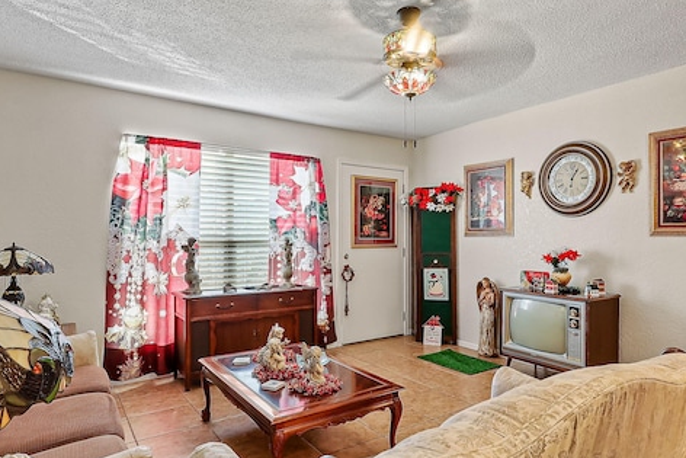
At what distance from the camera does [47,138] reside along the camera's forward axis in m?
3.49

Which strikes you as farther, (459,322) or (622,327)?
(459,322)

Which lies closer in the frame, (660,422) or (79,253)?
(660,422)

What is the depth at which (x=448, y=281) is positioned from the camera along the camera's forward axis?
4.88 m

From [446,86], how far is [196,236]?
2643mm

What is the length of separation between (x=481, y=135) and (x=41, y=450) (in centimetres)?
441

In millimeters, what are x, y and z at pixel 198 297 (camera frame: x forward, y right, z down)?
(3664, -1221, 584)

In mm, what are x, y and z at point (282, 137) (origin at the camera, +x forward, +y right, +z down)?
(4593, -635, -979)

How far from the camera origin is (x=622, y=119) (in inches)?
133

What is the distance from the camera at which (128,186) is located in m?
3.76

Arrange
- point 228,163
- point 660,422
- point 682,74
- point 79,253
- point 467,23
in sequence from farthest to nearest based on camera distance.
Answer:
point 228,163
point 79,253
point 682,74
point 467,23
point 660,422

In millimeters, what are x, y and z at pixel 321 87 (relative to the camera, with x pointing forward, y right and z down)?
(3568, -167, -1176)

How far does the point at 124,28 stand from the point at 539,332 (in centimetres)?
370

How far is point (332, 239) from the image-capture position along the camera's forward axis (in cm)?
489

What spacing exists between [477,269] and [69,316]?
3902mm

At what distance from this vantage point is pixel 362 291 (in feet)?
16.8

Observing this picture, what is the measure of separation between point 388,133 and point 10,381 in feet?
16.1

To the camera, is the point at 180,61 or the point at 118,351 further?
the point at 118,351

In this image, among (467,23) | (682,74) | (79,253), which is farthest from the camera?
(79,253)

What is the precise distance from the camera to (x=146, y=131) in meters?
3.87

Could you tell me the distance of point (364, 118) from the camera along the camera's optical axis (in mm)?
4496

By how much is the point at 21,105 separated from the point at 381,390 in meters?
3.42

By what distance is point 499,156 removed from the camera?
442cm
